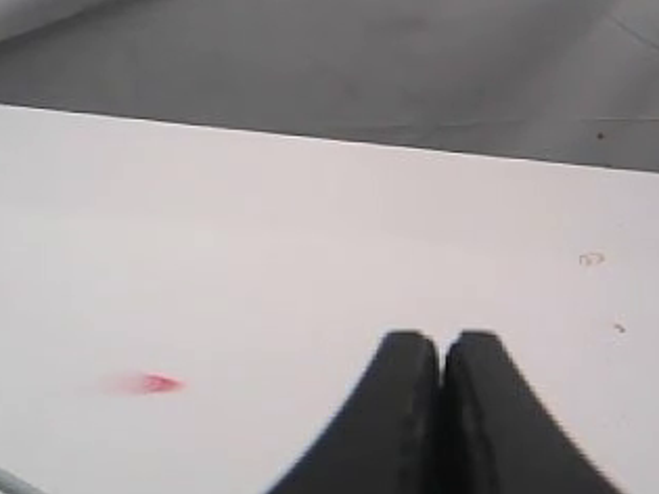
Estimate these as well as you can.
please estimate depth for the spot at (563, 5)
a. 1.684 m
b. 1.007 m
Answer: b. 1.007 m
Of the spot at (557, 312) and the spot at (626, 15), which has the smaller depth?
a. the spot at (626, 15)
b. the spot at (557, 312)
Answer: b. the spot at (557, 312)
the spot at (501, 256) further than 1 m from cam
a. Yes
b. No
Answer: b. No
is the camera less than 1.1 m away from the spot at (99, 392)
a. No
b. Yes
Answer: b. Yes
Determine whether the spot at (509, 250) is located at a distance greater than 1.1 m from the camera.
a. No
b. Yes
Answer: a. No
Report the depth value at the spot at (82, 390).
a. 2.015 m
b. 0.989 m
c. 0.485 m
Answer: c. 0.485 m
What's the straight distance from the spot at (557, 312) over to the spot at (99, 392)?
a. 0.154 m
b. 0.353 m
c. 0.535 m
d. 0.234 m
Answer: d. 0.234 m
